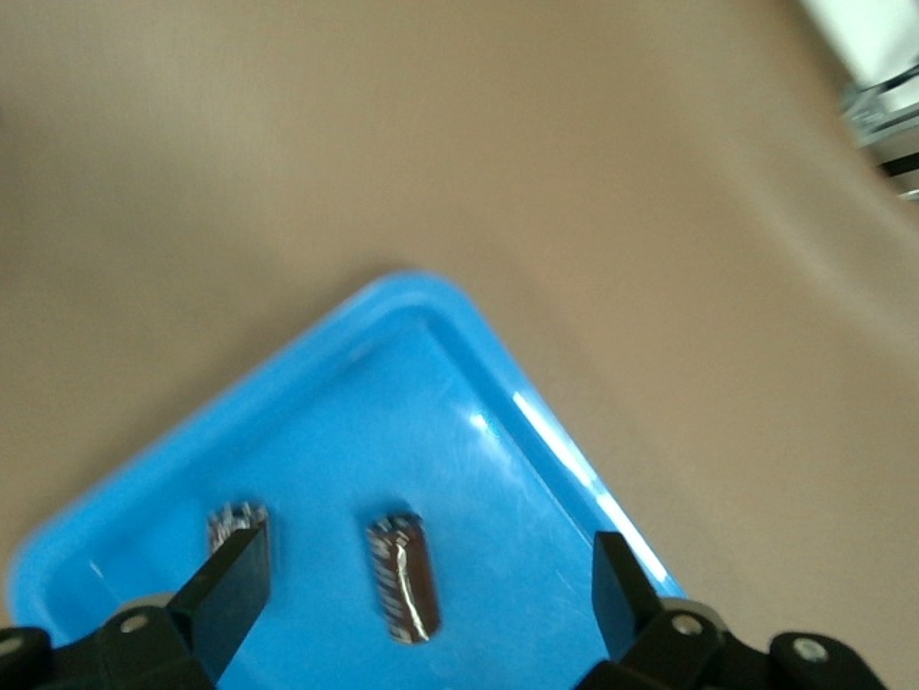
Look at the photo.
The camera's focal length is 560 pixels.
How deep is the brown electrolytic capacitor at x=404, y=574 relative to the fingertips, in the gripper's pointing direction, in mm? Leave out the unit.
121
Work out whether, in its camera frame, the gripper shifts up or down to point straight at the brown electrolytic capacitor at x=404, y=574.
down
